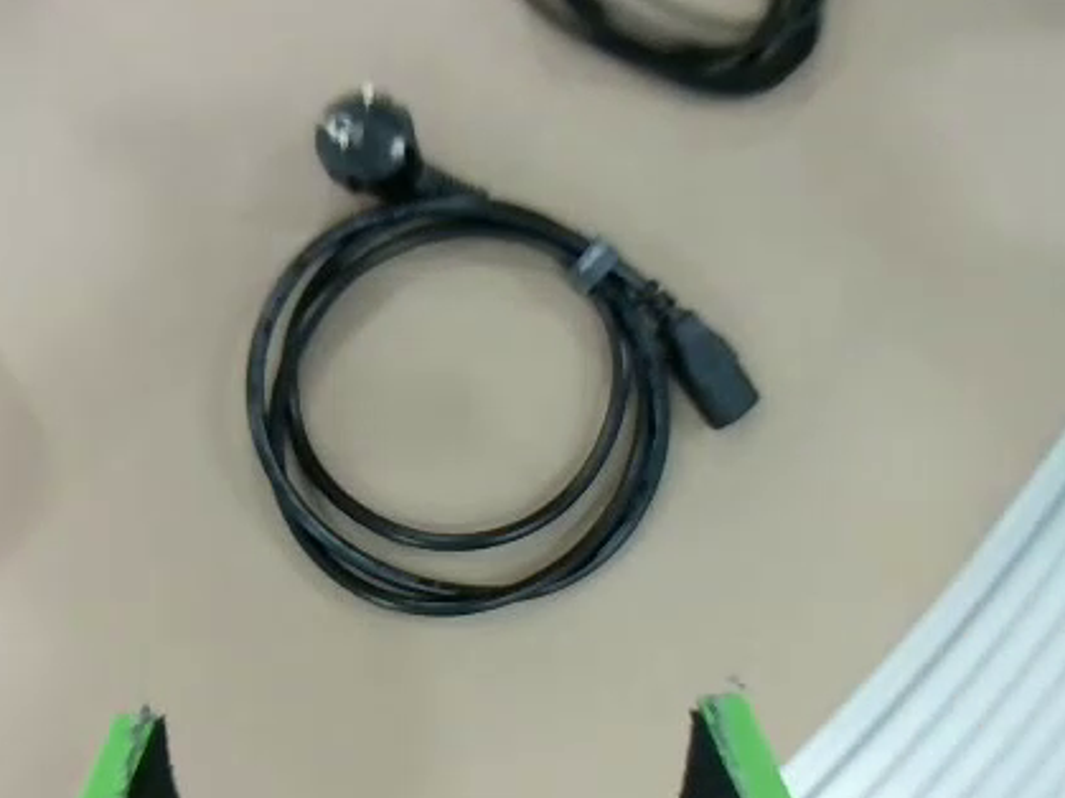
**Question:** gripper aperture needed for the plug seen at 707,372?
**Answer:** about 0.024 m

**Question:** Estimate the camera's range to the plug seen at 707,372.
**Answer:** about 0.329 m

